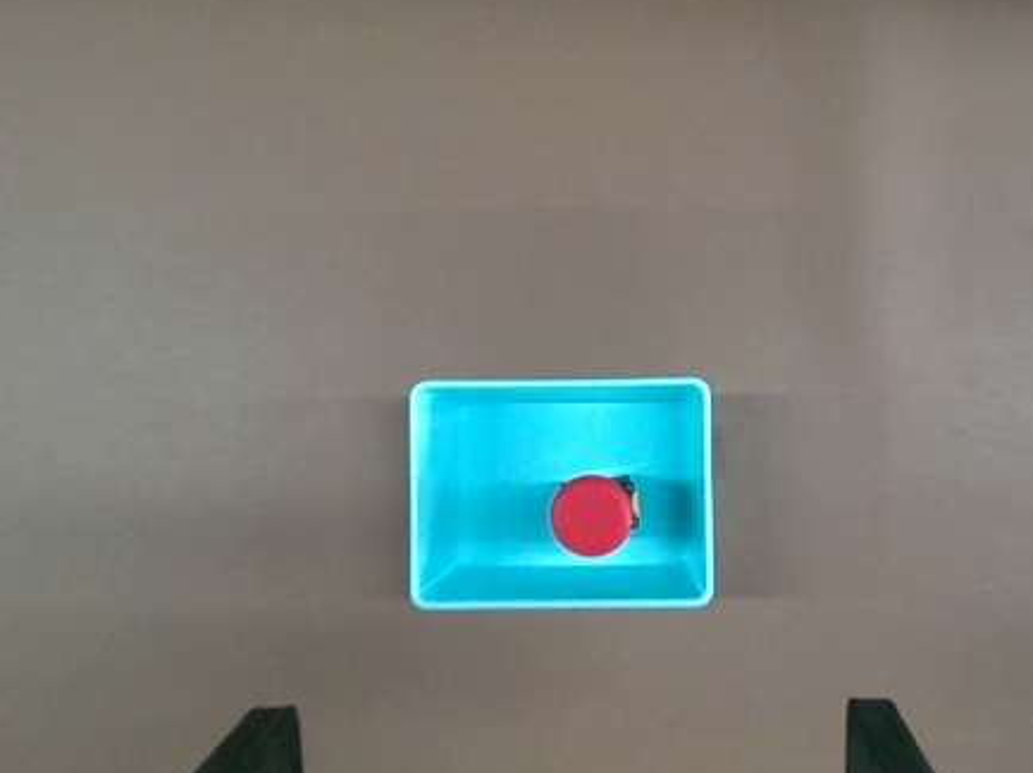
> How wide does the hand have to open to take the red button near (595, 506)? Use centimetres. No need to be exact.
roughly 4 cm
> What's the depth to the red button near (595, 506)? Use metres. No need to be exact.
roughly 0.43 m
